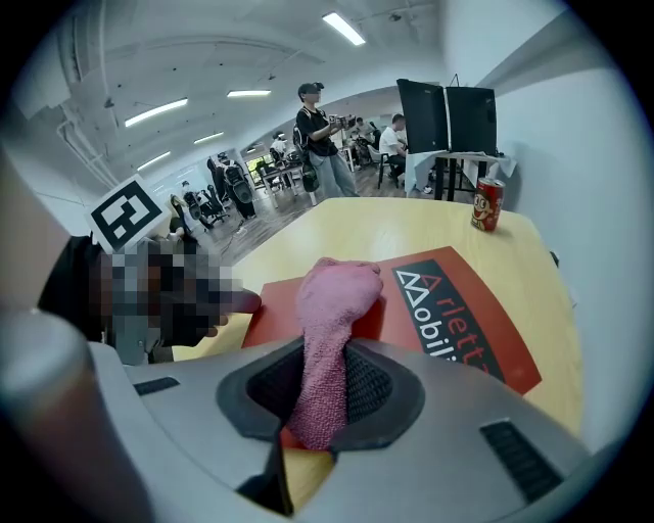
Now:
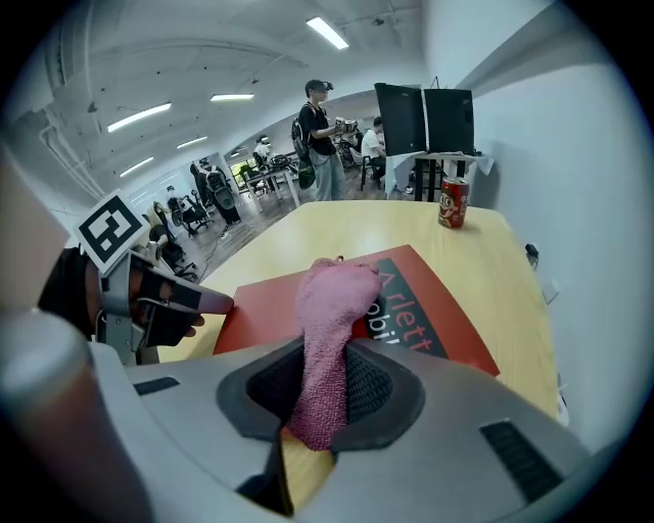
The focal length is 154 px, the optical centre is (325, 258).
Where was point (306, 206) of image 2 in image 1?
[325, 203]
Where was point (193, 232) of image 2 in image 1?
[209, 226]
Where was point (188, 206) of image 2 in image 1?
[204, 200]
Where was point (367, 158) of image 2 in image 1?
[385, 156]
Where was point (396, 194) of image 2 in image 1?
[415, 193]
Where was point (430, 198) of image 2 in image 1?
[450, 199]
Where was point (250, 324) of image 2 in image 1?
[282, 326]
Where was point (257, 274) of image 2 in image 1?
[281, 270]
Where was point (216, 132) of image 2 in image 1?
[232, 128]
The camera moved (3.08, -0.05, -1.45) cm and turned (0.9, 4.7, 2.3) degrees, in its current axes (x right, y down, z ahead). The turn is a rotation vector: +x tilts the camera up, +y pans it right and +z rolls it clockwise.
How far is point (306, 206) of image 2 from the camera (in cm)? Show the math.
Same point in image 1: (325, 203)
Lens distortion: small
Without the rotation = (325, 203) rotated by (-0.9, -4.7, -2.3) degrees = (310, 206)
Disparity in x = 310 − 306 = 4 px, too small to triangulate
Estimated depth ≈ 52.5 cm
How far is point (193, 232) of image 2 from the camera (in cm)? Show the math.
Same point in image 1: (209, 226)
Lens distortion: too large to triangulate
Estimated depth ≈ 357.5 cm
